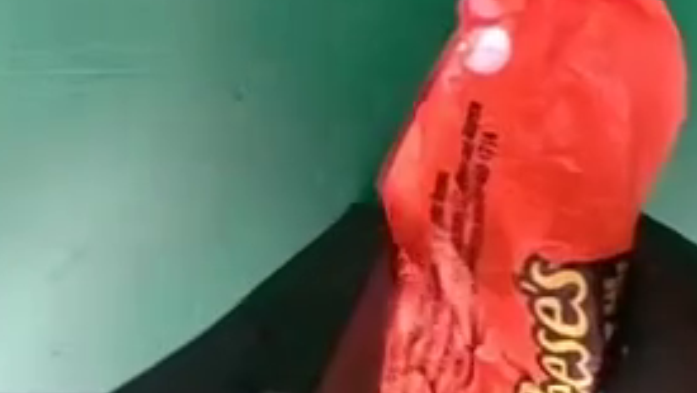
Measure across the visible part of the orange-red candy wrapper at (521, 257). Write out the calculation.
Physical size ≈ 2.7 cm
Edges: (388, 215), (620, 288)
Size in pixels = √((620 - 388)² + (288 - 215)²) = 243 px
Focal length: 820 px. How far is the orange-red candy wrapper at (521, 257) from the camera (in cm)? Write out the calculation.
Depth = focal length × physical size / size in pixels = 820 × 2.7 / 243 = 9.1 cm
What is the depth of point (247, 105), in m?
0.11
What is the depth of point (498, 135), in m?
0.09
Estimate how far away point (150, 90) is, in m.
0.11
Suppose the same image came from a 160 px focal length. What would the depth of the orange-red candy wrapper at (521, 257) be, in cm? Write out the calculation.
Depth = focal length × physical size / size in pixels = 160 × 2.7 / 243 = 1.8 cm
